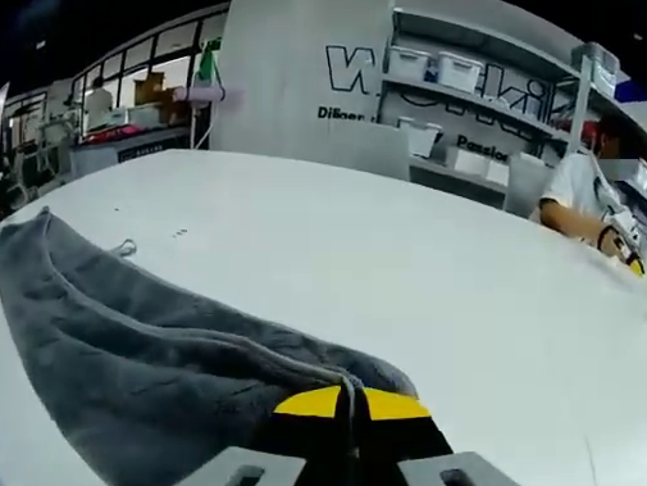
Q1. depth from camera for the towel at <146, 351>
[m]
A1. Approximately 0.159 meters.

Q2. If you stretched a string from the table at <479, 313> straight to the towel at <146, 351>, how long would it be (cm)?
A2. ~32.2 centimeters

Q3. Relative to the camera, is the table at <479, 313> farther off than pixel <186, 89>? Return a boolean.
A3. False

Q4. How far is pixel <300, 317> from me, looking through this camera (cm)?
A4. I'd estimate 23.2 centimeters.

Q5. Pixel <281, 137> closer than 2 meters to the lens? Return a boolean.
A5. False

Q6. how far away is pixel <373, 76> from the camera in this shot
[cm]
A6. 206.3 centimeters or so.

